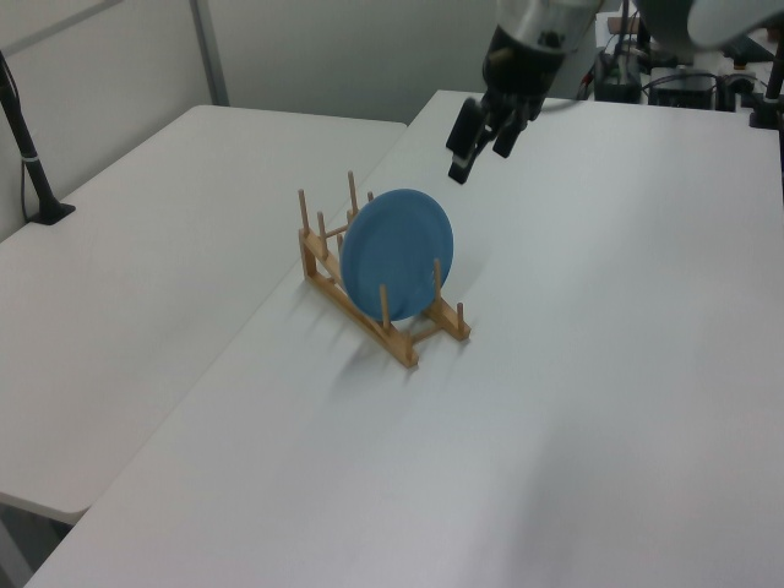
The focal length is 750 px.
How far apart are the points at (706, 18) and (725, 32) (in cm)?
2.6
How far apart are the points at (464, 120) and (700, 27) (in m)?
0.231
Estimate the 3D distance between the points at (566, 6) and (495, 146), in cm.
22.7
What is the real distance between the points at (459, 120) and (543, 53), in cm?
10.2
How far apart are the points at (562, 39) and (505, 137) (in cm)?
18.1
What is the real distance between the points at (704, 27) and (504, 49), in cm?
18.7
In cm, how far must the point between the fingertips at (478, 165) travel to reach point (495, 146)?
4.4
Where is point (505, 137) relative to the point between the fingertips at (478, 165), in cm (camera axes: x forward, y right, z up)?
1.2, 3.3, 3.5
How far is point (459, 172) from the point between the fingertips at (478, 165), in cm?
6.0
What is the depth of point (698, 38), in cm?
61.7
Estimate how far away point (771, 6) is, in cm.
61.5
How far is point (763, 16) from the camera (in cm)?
62.0
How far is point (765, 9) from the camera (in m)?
0.613
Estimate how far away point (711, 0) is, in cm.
59.2
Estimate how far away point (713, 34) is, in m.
0.613
